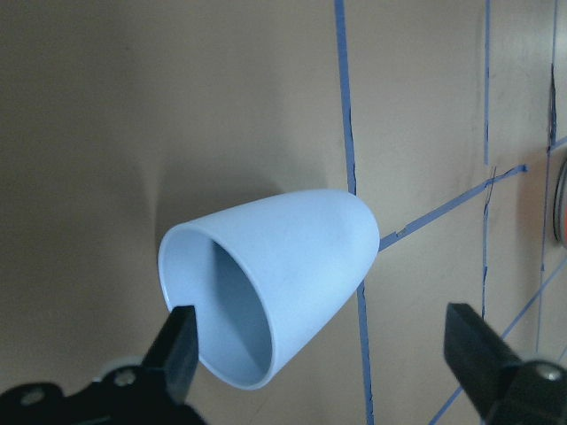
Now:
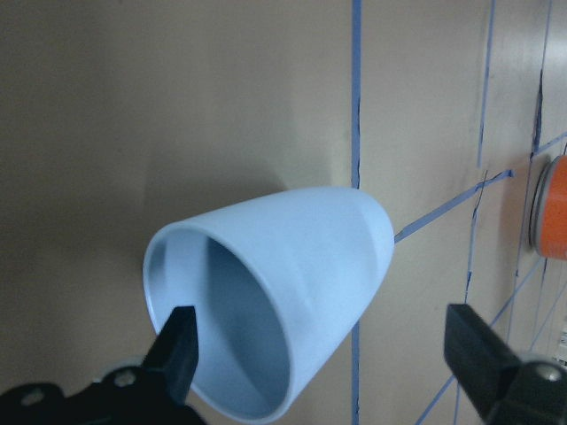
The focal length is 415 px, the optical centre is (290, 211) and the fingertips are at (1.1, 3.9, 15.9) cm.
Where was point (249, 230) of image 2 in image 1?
[243, 231]
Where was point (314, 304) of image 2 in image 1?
[296, 297]
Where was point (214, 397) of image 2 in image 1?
[219, 369]
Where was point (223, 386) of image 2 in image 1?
[227, 359]
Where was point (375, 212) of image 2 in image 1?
[359, 211]
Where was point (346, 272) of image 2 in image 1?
[326, 270]
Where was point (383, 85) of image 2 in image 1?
[374, 93]
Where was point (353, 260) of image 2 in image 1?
[332, 260]
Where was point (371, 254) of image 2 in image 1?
[350, 254]
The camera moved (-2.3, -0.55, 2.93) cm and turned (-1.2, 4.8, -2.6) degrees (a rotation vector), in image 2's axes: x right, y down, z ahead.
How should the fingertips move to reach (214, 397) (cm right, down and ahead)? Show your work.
In image 1: (219, 369)
Lens distortion: small
Without the rotation = (219, 369) rotated by (1.2, -4.8, 2.6) degrees = (176, 358)
Parallax in y = 358 − 397 = -39 px
Pixels from centre = 358 − 211 = 147 px
Depth = (focal length × move down − pixels from centre × move ahead) / parallax = (415 × (-0.55) − 147 × 2.93) / (-39) = (-228.25 − 430.71) / (-39) = -658.96 / (-39) = 16.9 cm
Right of the camera = (x − centre x) × depth / focal length = (214 − 290) × 16.9 / 415 = -3.1 cm
Down from the camera = (y − centre y) × depth / focal length = (397 − 211) × 16.9 / 415 = 7.6 cm
Offset = (right, down, depth) − fingertips = (-3.1, 7.6, 16.9) − (1.1, 3.9, 15.9) = (-4.2, 3.7, 1.0) cm
Is that point where the fingertips would close? no
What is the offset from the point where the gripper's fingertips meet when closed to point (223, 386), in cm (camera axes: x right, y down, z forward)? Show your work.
In image 1: (227, 359)
Lens distortion: small
Without the rotation = (227, 359) rotated by (1.2, -4.8, 2.6) degrees = (185, 348)
Parallax in x = 185 − 223 = -38 px
Pixels from centre = 185 − 290 = -105 px
Depth = (focal length × move right − pixels from centre × move ahead) / parallax = (415 × (-2.3) − (-105) × 2.93) / (-38) = (-954.5 − (-307.65)) / (-38) = -646.85 / (-38) = 17.0 cm
Right of the camera = (x − centre x) × depth / focal length = (223 − 290) × 17.0 / 415 = -2.7 cm
Down from the camera = (y − centre y) × depth / focal length = (386 − 211) × 17.0 / 415 = 7.2 cm
Offset = (right, down, depth) − fingertips = (-2.7, 7.2, 17.0) − (1.1, 3.9, 15.9) = (-3.8, 3.3, 1.1) cm
Is that point where the fingertips would close? no
